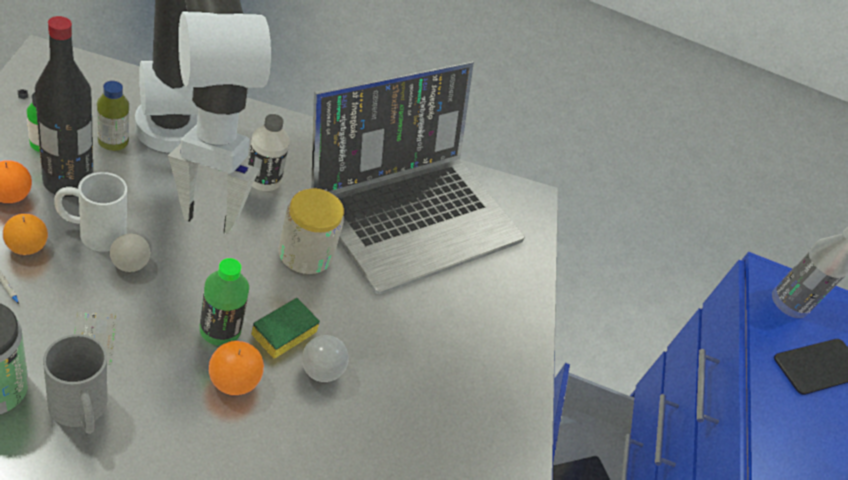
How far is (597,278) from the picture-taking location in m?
2.500

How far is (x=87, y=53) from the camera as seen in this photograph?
157.4cm

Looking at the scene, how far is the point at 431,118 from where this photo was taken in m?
1.533

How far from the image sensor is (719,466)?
1.309 m

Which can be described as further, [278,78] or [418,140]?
[278,78]

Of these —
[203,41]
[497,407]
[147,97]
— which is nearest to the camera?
[203,41]

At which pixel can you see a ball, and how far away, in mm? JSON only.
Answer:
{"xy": [325, 358], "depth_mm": 1197}

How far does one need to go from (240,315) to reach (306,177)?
1.241 feet

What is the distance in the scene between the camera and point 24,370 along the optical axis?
1.075 m

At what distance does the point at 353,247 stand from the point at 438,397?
0.296 metres

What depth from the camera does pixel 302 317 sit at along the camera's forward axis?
1272mm

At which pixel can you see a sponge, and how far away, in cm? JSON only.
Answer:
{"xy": [285, 327], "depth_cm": 125.2}

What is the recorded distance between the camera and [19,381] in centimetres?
106.8

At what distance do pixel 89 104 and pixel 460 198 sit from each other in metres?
0.649

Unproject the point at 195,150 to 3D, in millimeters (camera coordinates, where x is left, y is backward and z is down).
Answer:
(292, -1093, -114)

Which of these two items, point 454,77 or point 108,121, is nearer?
point 108,121

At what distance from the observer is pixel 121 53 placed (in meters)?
2.604

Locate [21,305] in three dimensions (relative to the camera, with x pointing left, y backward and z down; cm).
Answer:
(56.3, -119.5, 9.2)

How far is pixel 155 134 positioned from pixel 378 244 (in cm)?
41.7
